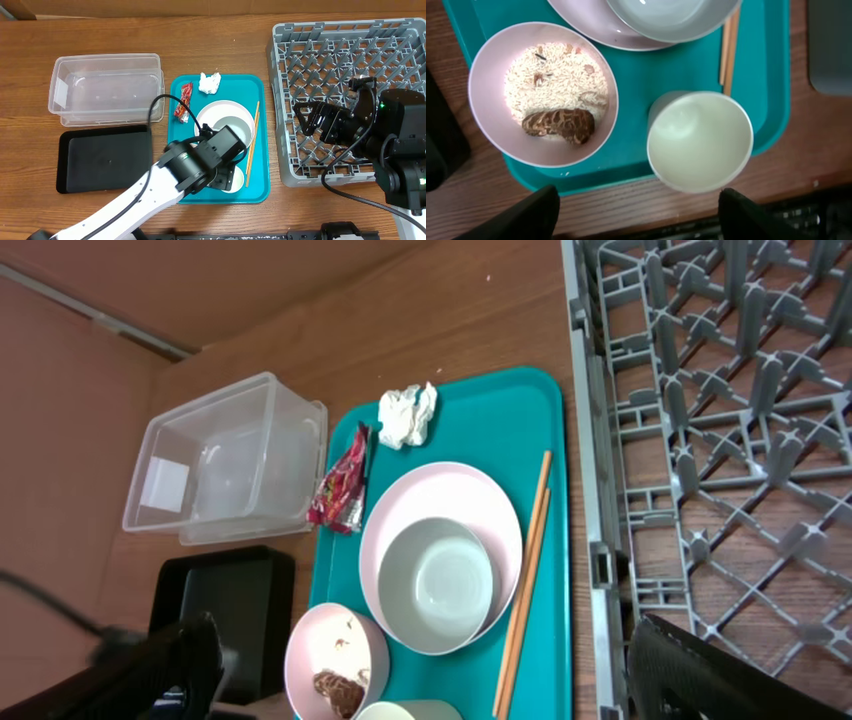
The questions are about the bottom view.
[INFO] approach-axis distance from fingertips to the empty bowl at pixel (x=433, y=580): 0.284 m
